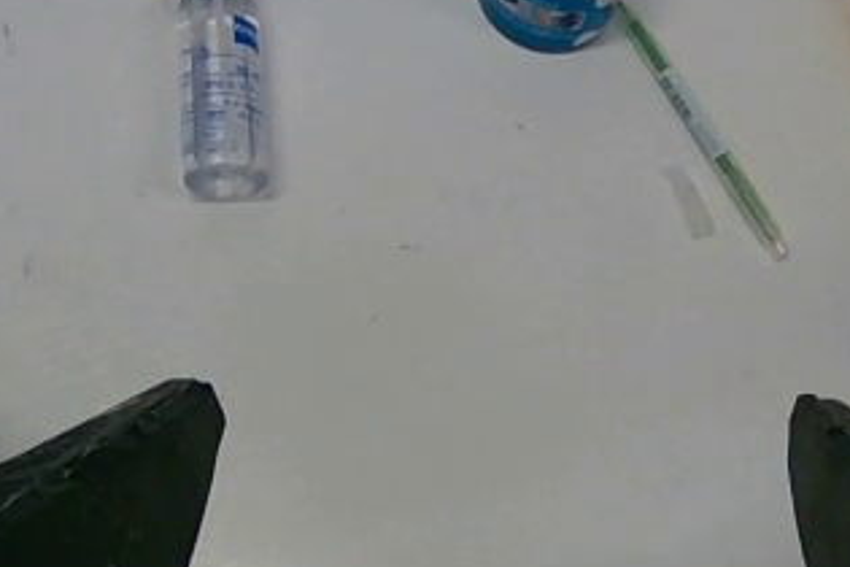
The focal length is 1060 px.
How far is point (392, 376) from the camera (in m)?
0.41
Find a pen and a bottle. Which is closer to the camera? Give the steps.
Pen: at (675, 87), depth ≈ 48.5 cm
Bottle: at (225, 141), depth ≈ 39.9 cm
Comparison: 39.9 < 48.5
Closer to the camera: bottle
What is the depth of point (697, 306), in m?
0.45
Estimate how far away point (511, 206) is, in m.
0.45
